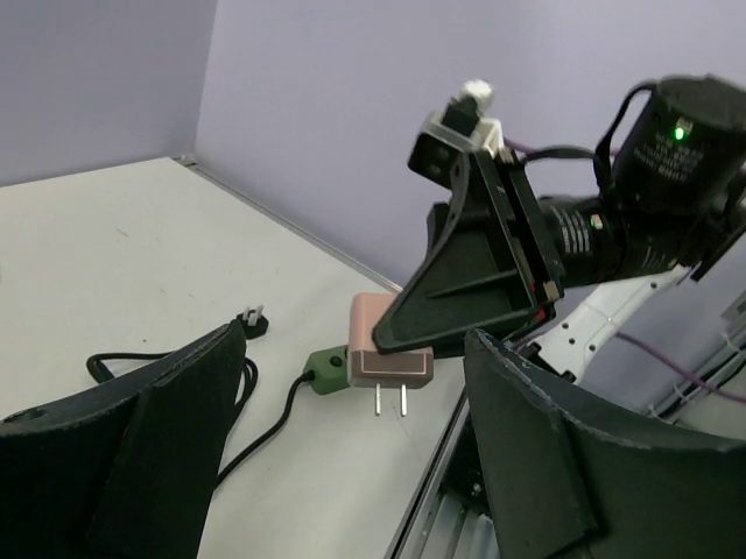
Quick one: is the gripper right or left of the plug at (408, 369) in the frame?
left
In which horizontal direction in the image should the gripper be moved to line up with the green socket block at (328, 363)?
left
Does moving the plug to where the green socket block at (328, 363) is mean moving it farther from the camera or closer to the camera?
farther
